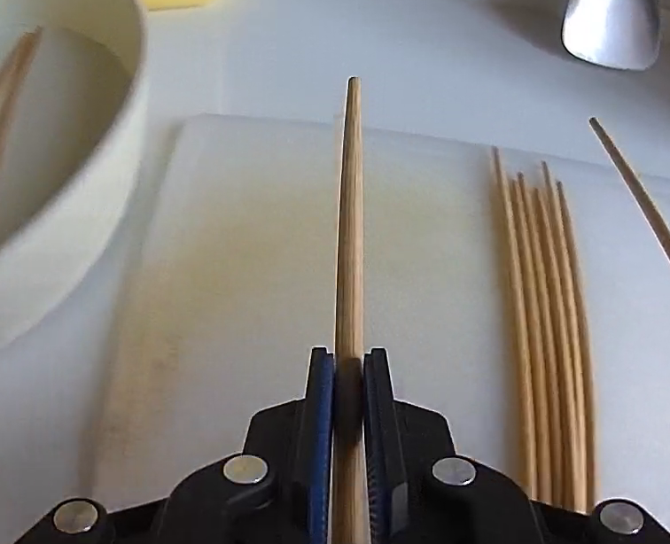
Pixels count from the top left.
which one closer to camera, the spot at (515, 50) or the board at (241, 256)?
the board at (241, 256)
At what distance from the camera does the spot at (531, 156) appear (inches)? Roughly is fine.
approx. 13 in
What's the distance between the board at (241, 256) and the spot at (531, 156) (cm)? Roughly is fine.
approx. 19 cm
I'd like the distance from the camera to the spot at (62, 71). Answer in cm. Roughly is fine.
approx. 30 cm
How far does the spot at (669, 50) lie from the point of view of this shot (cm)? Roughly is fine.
approx. 46 cm
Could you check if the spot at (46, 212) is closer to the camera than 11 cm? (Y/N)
N
